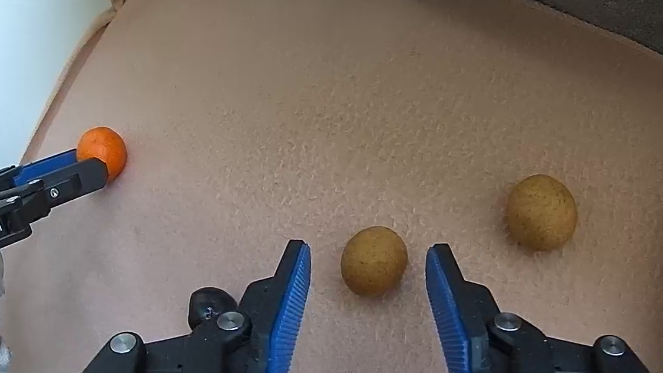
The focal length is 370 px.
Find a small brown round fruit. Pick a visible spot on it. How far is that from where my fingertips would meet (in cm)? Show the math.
Where the fingertips would meet: pixel (367, 260), depth ≈ 12.9 cm
Small brown round fruit: pixel (373, 255), depth ≈ 12.7 cm
Ahead = object depth - fingertip depth = 12.7 - 12.9 = -0.2 cm
Right of the fingertips ≈ 0.2 cm
Down from the fingertips ≈ -0.3 cm
Distance = sqrt(ahead^2 + right^2 + down^2) = sqrt((-0.2)^2 + 0.2^2 + (-0.3)^2) = 0.4 cm
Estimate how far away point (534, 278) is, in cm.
12.6
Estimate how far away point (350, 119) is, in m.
0.170
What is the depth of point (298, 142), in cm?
17.3
